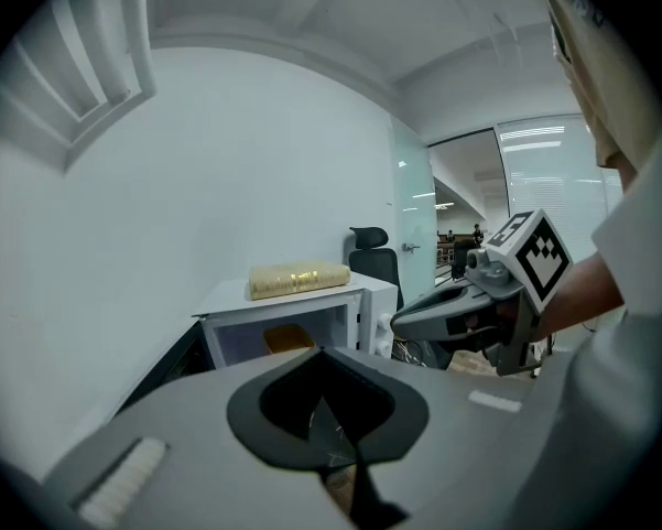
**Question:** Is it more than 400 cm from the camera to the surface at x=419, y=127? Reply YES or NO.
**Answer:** NO.

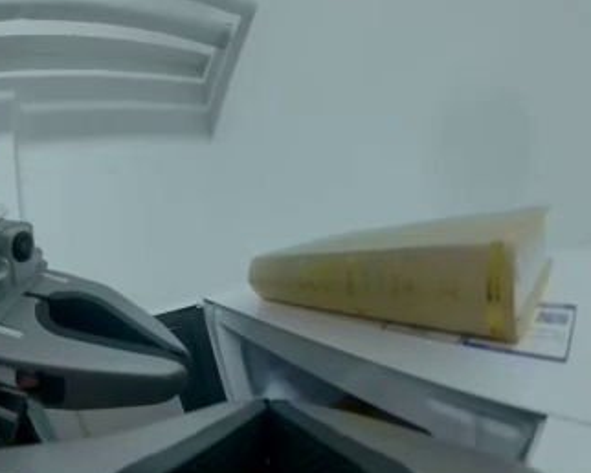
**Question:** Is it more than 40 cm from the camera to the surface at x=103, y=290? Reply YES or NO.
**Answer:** NO.

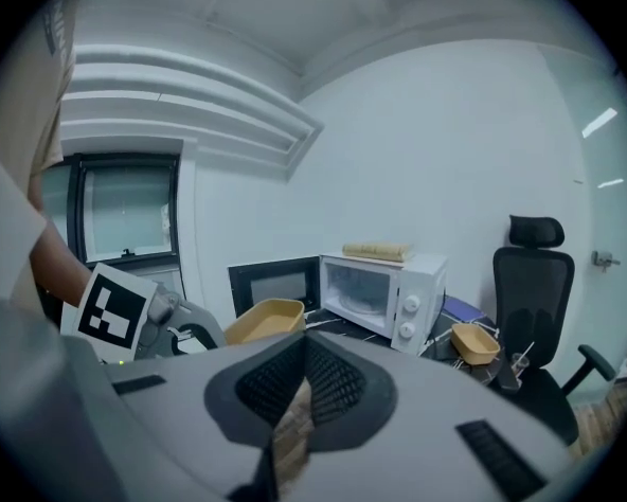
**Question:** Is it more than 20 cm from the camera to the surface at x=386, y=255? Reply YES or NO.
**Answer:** YES.

